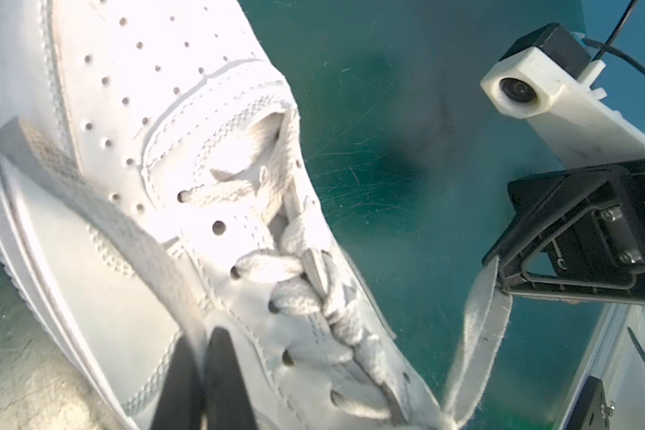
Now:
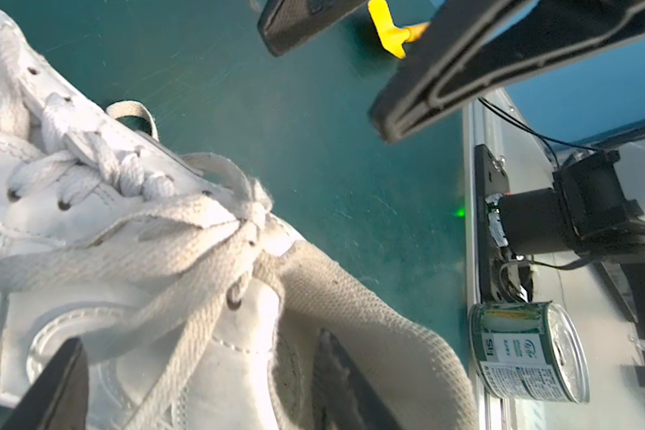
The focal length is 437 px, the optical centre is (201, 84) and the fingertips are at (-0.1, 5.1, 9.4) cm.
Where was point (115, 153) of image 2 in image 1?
[342, 289]
